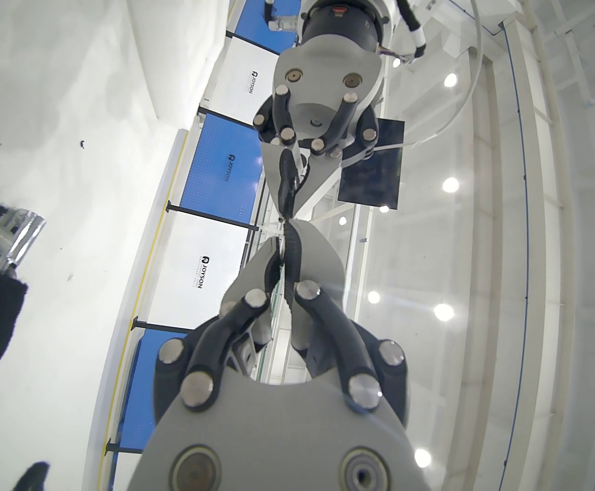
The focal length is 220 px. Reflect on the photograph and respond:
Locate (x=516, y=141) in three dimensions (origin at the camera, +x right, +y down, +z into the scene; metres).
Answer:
(3.593, -1.526, 3.069)

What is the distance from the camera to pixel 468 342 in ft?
10.841

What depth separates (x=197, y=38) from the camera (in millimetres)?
298

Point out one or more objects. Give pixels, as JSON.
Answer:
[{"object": "key", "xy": [282, 218]}]

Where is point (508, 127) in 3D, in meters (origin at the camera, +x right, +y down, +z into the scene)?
(3.607, -1.808, 3.195)

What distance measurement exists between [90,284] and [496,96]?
18.339 feet

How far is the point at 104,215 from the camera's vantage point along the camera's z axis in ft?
0.869

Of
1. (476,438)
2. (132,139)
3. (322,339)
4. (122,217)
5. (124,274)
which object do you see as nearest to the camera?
(322,339)

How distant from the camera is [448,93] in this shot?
370.6 cm

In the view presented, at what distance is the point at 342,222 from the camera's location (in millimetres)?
5190

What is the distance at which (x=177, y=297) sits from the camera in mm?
2735

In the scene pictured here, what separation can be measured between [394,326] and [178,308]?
3.775 metres

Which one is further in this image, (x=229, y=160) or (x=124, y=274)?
(x=229, y=160)

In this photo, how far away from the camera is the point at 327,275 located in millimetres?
95

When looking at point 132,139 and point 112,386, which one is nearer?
point 132,139

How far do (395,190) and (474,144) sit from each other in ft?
5.619

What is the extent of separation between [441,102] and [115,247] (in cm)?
537.2

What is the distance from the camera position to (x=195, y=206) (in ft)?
9.504
